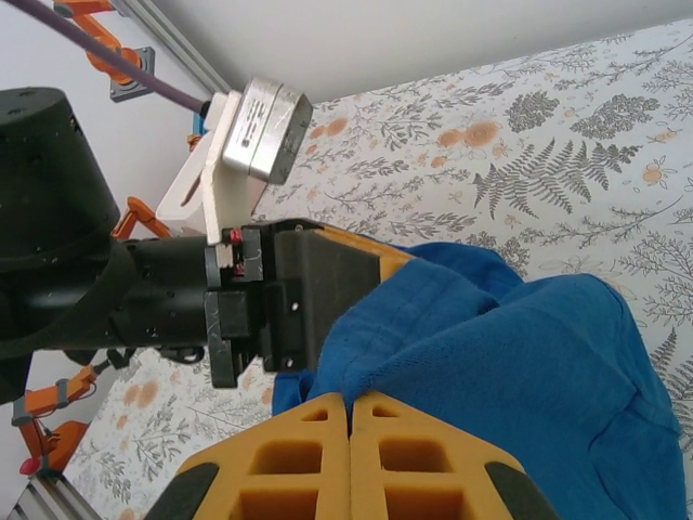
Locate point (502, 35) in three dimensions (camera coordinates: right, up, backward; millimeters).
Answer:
(208, 299, -566)

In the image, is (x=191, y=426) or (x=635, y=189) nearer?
(x=635, y=189)

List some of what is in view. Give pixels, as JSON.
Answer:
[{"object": "blue cloth", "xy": [520, 358]}]

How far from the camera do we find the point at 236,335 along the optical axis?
6.68 inches

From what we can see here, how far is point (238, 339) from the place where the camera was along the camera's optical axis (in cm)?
17.5

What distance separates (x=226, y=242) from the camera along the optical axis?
0.18m

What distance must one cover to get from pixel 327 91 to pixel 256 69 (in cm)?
15.5

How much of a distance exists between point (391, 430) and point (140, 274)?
165mm

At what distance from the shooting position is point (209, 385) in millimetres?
546

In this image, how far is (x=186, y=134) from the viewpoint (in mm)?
821

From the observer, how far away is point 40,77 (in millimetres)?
629

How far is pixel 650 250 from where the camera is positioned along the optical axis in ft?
1.12

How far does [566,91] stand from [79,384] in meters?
0.83

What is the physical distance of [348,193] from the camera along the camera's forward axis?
59.3cm

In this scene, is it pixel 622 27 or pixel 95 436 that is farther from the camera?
pixel 95 436

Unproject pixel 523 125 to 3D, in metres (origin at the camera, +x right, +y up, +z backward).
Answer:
(0.201, 0.153, -0.484)

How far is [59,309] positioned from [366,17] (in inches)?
23.48

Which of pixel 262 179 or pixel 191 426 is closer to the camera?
pixel 262 179
